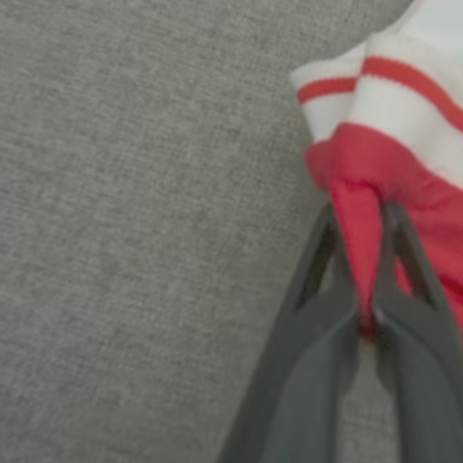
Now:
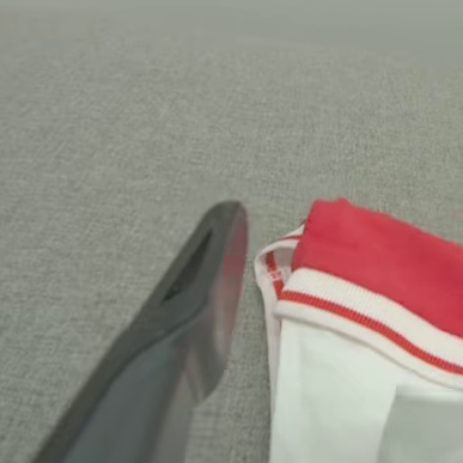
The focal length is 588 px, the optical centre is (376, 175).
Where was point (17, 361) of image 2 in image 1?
out of view
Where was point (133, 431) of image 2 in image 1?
on the gripper
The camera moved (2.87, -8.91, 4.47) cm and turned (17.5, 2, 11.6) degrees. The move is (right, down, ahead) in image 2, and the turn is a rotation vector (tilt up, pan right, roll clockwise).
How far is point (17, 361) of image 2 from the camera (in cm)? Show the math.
Match in image 1: out of view, so can't triangulate
Estimated depth ~ 16.8 cm
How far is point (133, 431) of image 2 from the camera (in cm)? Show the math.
Match in image 1: it moves with the camera, so can't triangulate
Estimated depth ~ 6.3 cm
